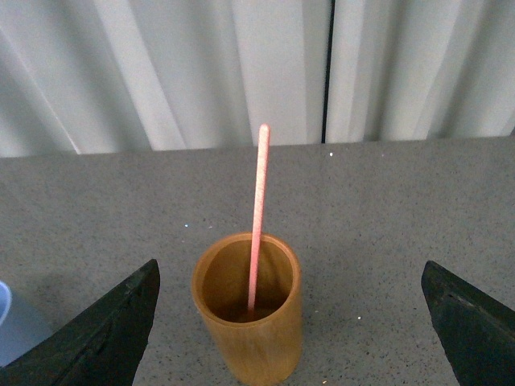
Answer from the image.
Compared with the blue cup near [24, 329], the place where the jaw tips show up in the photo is higher.
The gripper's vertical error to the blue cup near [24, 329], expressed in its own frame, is 7 in down.
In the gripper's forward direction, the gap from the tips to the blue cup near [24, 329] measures 4 in.
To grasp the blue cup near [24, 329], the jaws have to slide left.
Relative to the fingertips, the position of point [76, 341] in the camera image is lower.
